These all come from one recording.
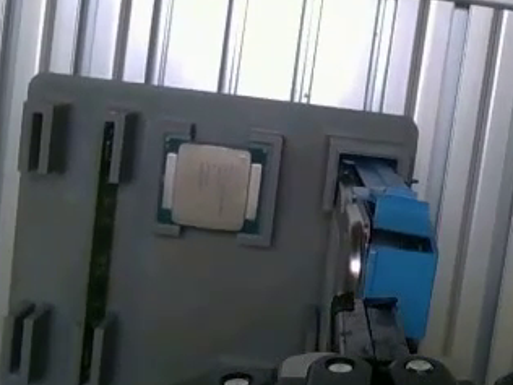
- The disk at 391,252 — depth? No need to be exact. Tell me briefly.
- Estimated at 0.19 m.
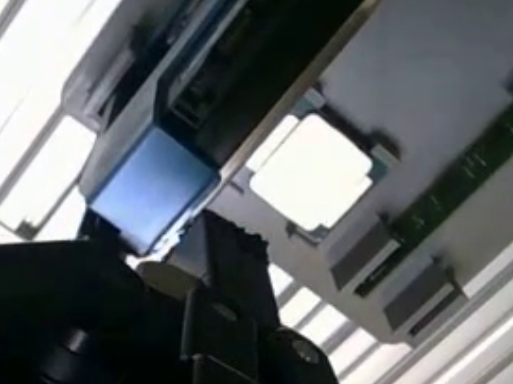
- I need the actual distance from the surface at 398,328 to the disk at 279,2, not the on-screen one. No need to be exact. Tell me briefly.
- About 0.22 m, straight-line.
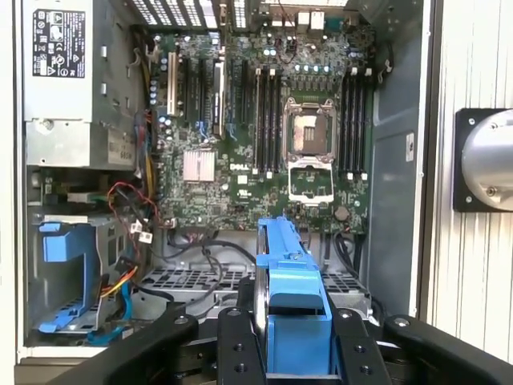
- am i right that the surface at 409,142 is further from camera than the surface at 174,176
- No.
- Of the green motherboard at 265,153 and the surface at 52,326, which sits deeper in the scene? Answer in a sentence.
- I'd go with the green motherboard at 265,153.
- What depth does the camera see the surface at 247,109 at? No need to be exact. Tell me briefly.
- Roughly 0.45 m.
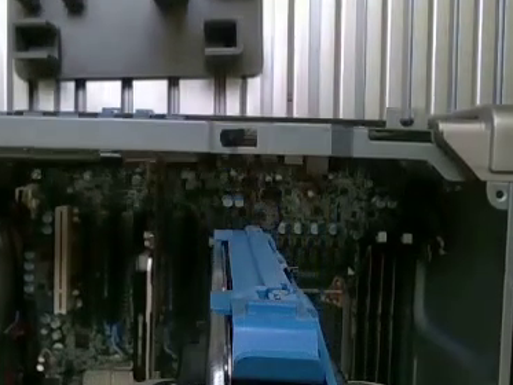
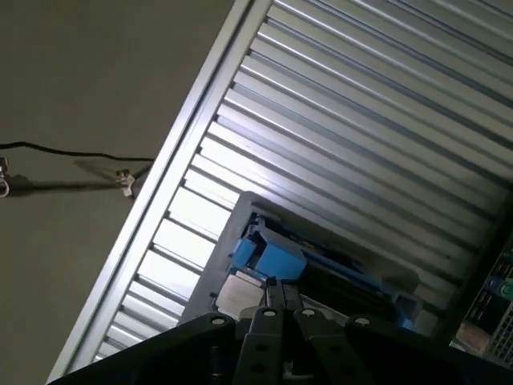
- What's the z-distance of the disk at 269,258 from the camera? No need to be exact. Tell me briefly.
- Estimated at 0.19 m.
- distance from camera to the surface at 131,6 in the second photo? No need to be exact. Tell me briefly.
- Roughly 0.31 m.
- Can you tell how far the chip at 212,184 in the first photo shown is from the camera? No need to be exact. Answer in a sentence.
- The chip at 212,184 in the first photo shown sits about 0.33 m away.
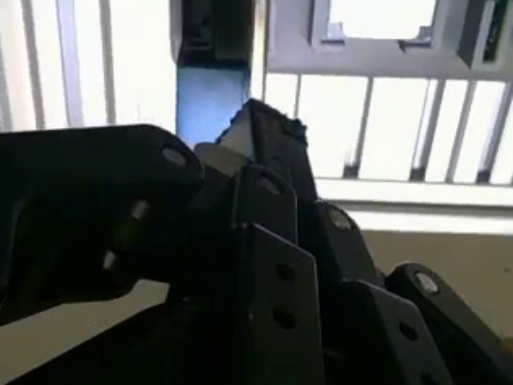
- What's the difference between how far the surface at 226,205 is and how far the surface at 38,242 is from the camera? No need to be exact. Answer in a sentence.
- I'd say 0.02 m.
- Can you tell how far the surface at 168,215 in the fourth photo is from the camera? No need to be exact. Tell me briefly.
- 0.43 m or so.
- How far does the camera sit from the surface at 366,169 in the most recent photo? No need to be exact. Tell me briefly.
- Around 0.38 m.
